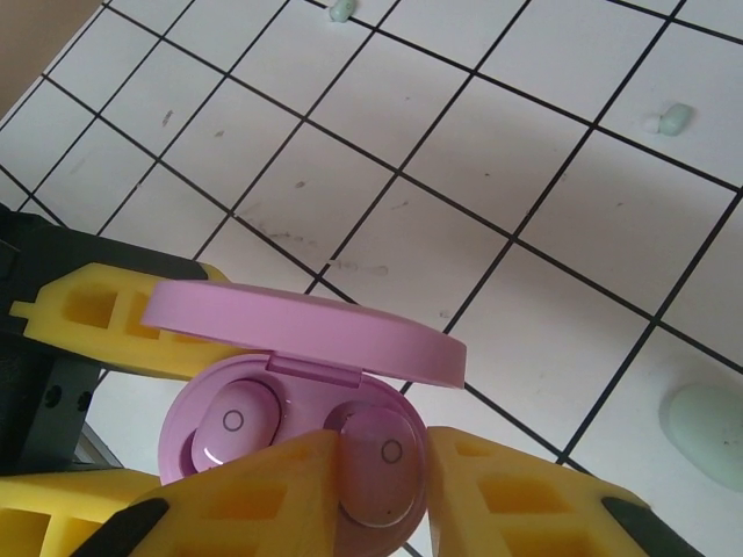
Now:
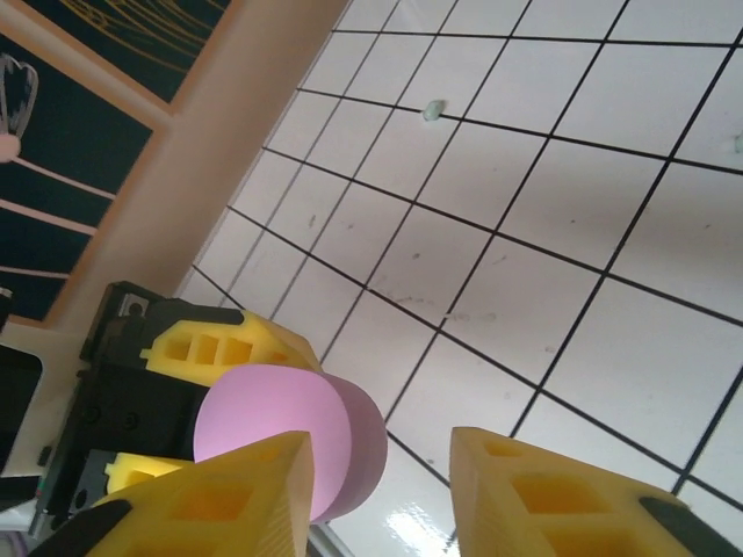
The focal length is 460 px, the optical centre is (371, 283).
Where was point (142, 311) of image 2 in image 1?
moved
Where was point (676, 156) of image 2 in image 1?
[600, 123]
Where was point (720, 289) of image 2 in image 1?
[622, 272]
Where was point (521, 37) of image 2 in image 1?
out of view
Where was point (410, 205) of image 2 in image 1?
[299, 122]
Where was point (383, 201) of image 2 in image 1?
[266, 110]
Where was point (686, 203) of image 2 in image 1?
[603, 177]
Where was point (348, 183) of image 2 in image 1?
[222, 79]
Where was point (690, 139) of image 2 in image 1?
[615, 109]
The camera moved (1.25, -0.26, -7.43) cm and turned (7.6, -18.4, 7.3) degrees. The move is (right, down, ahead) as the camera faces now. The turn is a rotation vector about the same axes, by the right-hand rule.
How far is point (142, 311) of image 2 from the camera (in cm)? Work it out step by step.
In image 1: it moved, so can't triangulate
Depth by eye ≈ 19.3 cm
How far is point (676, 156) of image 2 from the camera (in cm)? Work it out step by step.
In image 1: (600, 123)
Lens distortion: small
Corrected for the turn = (600, 123) rotated by (-7.6, 18.4, -7.3) degrees = (784, 116)
Shift in x = 784 − 676 = 108 px
Pixels from centre = 784 − 371 = 413 px
Depth = (focal length × move right − pixels from centre × move ahead) ÷ shift = (460 × 1.25 − 413 × (-7.43)) ÷ 108 = (575 − (-3068.59)) ÷ 108 = 3643.59 ÷ 108 = 33.7 cm
